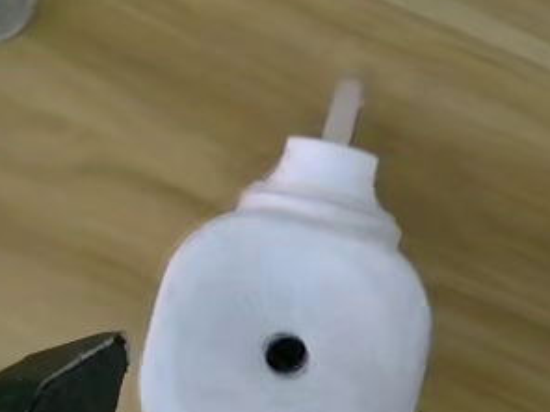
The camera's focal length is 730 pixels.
Question: how far away is the spot at pixel x=192, y=173 from the camera in this shot
[a] 0.18 meters
[b] 0.05 meters
[c] 0.33 meters
[d] 0.10 meters
Answer: a

Question: Which is closer to the camera if you compare the spot at pixel x=394, y=91 and the spot at pixel x=275, y=351?
[a] the spot at pixel x=394, y=91
[b] the spot at pixel x=275, y=351
Answer: b

Question: Compute the norm of the vector from the spot at pixel x=275, y=351 to the spot at pixel x=359, y=270. (Unit: metres) A rough figure will do.
Answer: 0.02 meters

Question: The heater at pixel x=285, y=372 is how far from the camera?
[a] 0.08 meters
[b] 0.14 meters
Answer: b

Question: is the spot at pixel x=149, y=201 further away than 0.3 meters from cam
[a] No
[b] Yes
Answer: a

Question: what is distance of the spot at pixel x=359, y=270 to the camera
[a] 0.14 meters
[b] 0.29 meters
Answer: a

Question: The spot at pixel x=394, y=91 and the heater at pixel x=285, y=372: distance?
[a] 0.37 meters
[b] 0.17 meters
[c] 0.04 meters
[d] 0.08 meters
Answer: d

